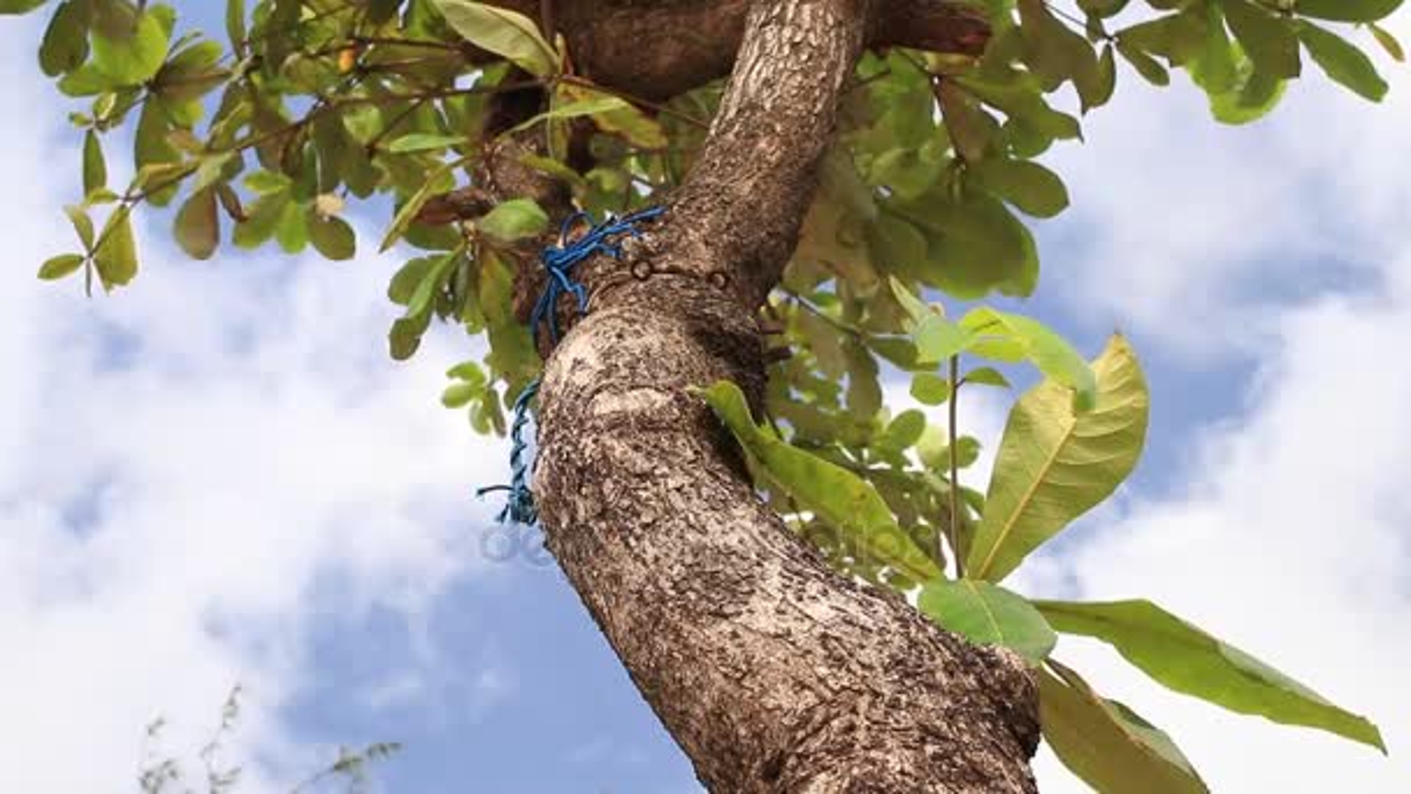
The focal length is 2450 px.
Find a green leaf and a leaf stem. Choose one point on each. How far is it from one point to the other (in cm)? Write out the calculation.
Green leaf: pixel (1203, 667), depth ≈ 129.8 cm
Leaf stem: pixel (954, 465), depth ≈ 138.6 cm
Gap in the image plane ≈ 16.2 cm
Depth gap = 138.6 - 129.8 = 8.8 cm
Straight-line distance = √(gap in the image plane² + depth gap²) = √(16.2² + 8.8²) = 18.4 cm
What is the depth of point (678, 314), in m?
1.470
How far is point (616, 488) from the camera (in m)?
1.281
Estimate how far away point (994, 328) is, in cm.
129.7
